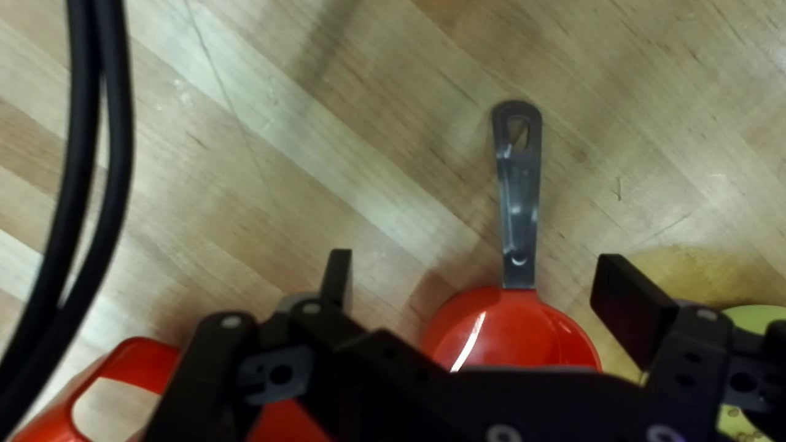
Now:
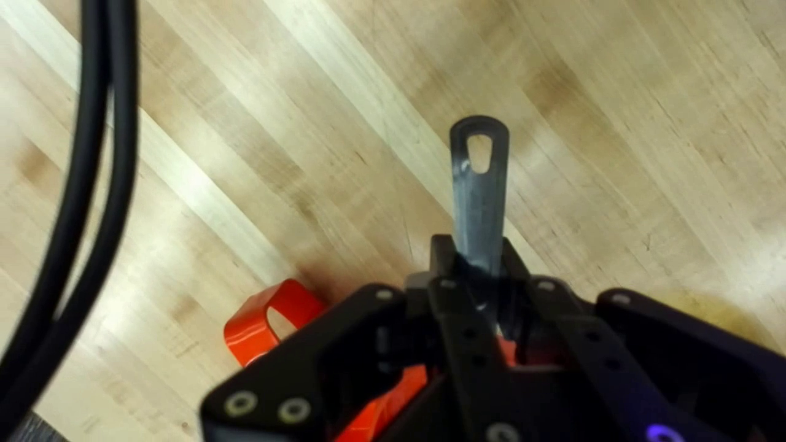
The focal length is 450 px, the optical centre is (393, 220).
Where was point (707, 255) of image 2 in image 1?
[694, 191]
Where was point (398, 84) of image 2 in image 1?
[225, 18]
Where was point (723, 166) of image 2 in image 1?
[697, 66]
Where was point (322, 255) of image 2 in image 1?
[181, 295]
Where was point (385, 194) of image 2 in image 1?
[247, 188]
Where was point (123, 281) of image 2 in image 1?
out of view
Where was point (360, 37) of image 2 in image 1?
out of view
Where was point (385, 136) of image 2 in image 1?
[226, 102]
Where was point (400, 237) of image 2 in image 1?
[284, 246]
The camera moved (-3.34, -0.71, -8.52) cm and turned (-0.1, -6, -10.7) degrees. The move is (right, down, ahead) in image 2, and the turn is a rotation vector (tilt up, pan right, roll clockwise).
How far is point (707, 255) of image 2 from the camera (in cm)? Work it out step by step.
Same point in image 1: (694, 191)
Lens distortion: small
With the camera's turn undone = (694, 191) rotated by (0.1, 6, 10.7) degrees = (768, 253)
Disparity in x = 768 - 707 = 61 px
Pixels from centre = 768 - 393 = 375 px
Depth = (focal length * move right - pixels from centre * move ahead) / disparity = (450 * (-3.34) - 375 * (-8.52)) / 61 = (-1503 - (-3195)) / 61 = 1692 / 61 = 27.7 cm
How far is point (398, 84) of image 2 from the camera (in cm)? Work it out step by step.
Same point in image 1: (225, 18)
Lens distortion: small
With the camera's turn undone = (225, 18) rotated by (0.1, 6, 10.7) degrees = (315, 0)
Disparity in y = 0 - 84 = -84 px
Pixels from centre = 0 - 220 = -220 px
Depth = (focal length * move down - pixels from centre * move ahead) / disparity = (450 * (-0.71) - (-220) * (-8.52)) / (-84) = (-319.5 - 1874.4) / (-84) = -2193.9 / (-84) = 26.1 cm
